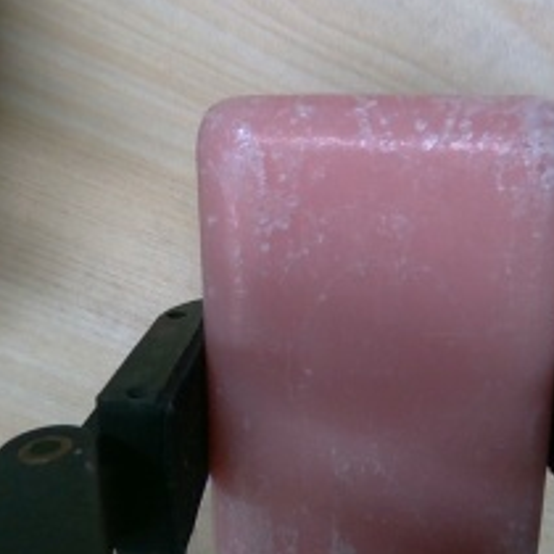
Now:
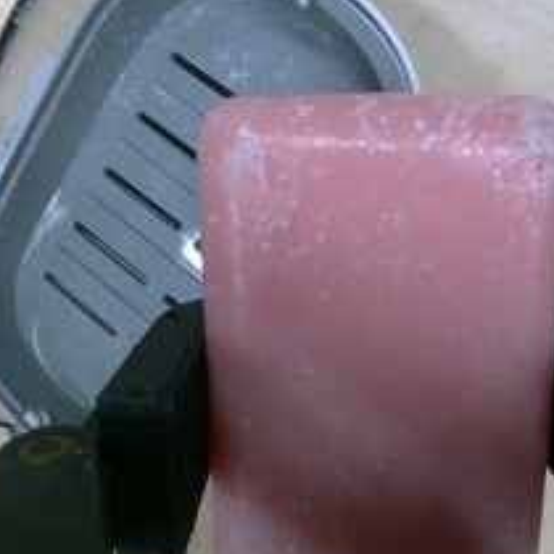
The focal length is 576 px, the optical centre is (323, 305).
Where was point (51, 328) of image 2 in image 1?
out of view
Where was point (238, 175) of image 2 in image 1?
moved
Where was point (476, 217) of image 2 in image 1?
moved
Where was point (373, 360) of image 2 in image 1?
moved
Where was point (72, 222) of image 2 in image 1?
out of view
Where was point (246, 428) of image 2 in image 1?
moved
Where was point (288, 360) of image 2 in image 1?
moved
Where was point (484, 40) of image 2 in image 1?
out of view
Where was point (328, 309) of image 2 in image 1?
moved
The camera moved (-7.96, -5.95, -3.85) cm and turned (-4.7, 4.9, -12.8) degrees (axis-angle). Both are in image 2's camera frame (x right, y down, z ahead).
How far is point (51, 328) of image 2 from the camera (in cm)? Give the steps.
Match in image 1: out of view, so can't triangulate
Estimated depth ≈ 15.0 cm
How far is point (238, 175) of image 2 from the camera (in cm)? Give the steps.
Match in image 1: it moved, so can't triangulate
Estimated depth ≈ 7.3 cm
